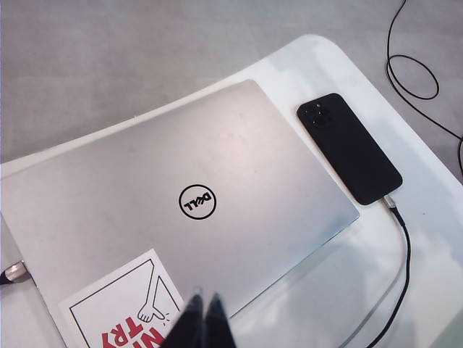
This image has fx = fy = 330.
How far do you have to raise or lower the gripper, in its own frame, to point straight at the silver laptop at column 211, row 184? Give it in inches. down 4.2
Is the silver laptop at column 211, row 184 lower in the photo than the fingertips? no
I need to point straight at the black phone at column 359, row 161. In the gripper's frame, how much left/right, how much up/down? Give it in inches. right 6.6, then down 4.6
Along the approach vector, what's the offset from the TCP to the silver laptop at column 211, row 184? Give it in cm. 25.0
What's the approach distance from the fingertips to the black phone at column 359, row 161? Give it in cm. 32.8
